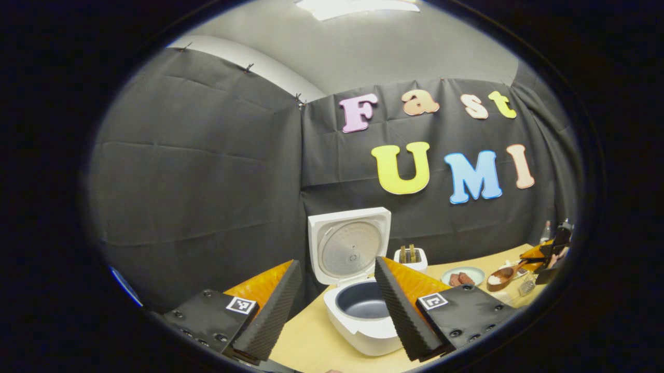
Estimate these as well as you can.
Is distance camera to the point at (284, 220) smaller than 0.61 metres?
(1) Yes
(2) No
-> (2)
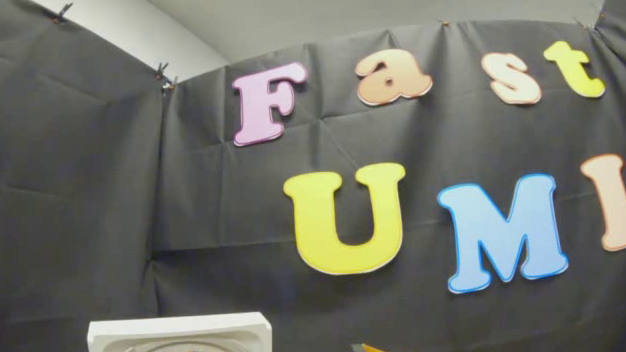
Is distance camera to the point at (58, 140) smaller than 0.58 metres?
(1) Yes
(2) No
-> (2)
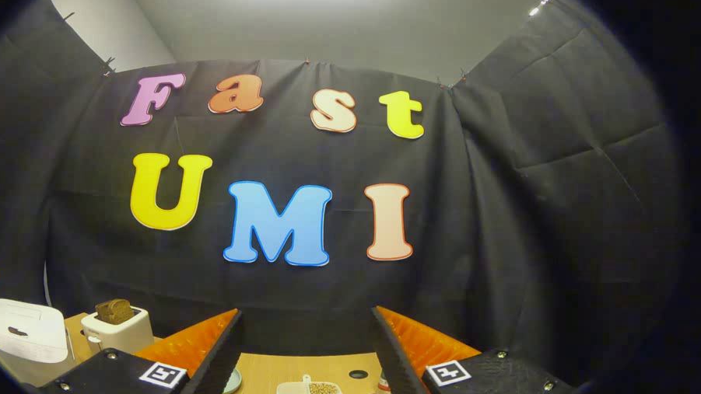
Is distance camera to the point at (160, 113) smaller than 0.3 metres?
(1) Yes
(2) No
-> (2)
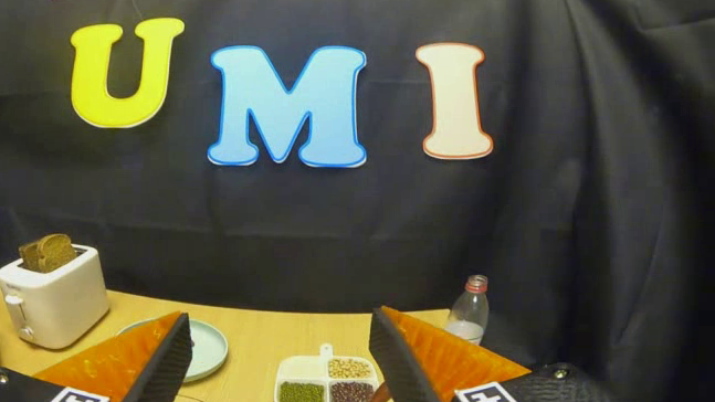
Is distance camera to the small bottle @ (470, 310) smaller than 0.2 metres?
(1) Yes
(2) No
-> (2)
